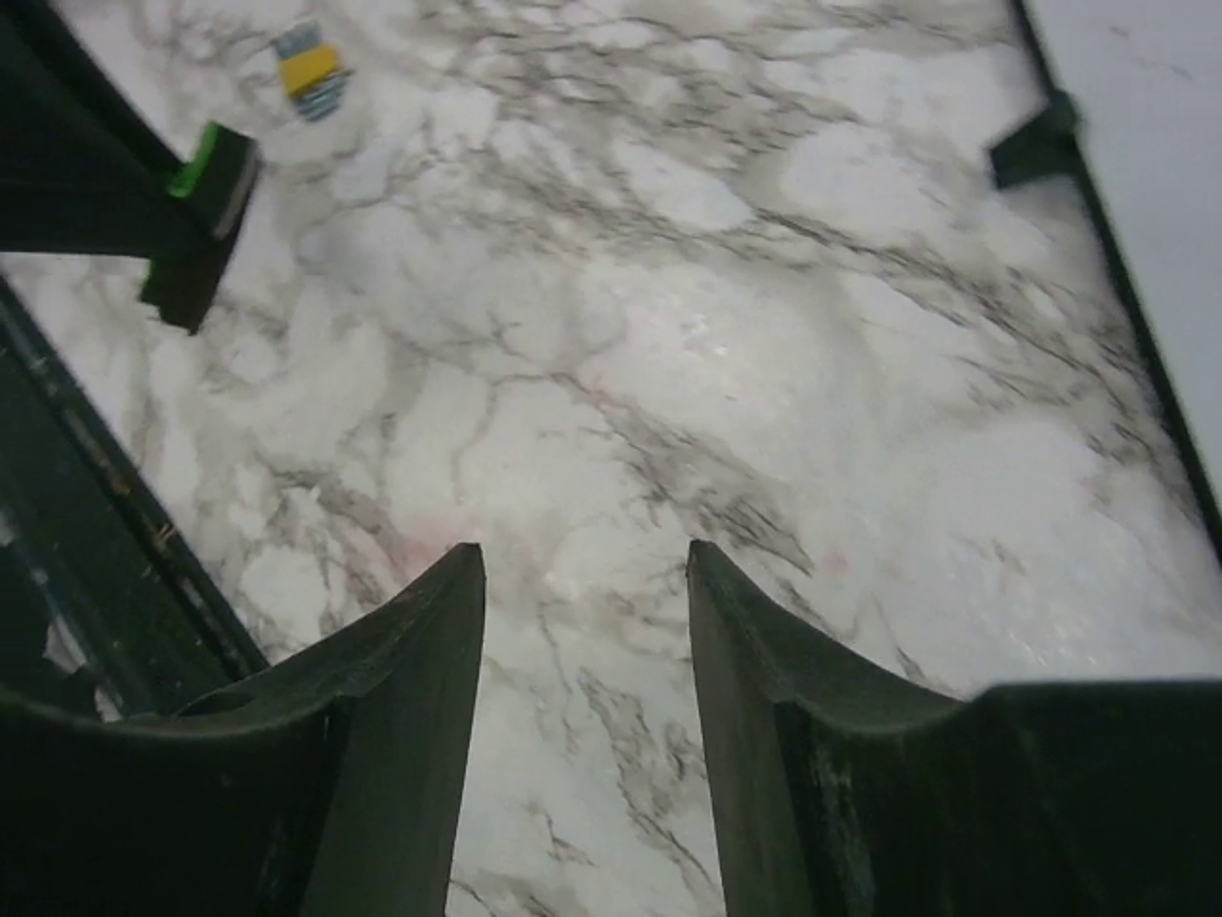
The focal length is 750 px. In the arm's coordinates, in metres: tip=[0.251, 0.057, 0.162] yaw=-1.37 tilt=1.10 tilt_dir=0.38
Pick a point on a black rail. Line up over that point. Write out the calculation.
Black rail: pixel (96, 553)
Where the gripper would land: (731, 585)
Gap right in the image ≈ -0.350 m
Gap up in the image ≈ 0.023 m
Image right, in the arm's axes = (cos(yaw), sin(yaw)) = (cos(-1.37), sin(-1.37)) = (0.199, -0.980)
Image up, in the arm's axes = (-sin(yaw), cos(yaw)) = (0.980, 0.199)
Move = gap right × image right + gap up × image up = -0.350 × (0.199, -0.980) + 0.023 × (0.980, 0.199) = (-0.047, 0.348) m
Target = tip + move = (0.251, 0.057) + (-0.047, 0.348) = (0.204, 0.405) m
Distance to move = √((-0.047)² + 0.348²) = 0.351 m
Lined up already (within 0.02 m)? 0.351 ≥ 0.02, so no
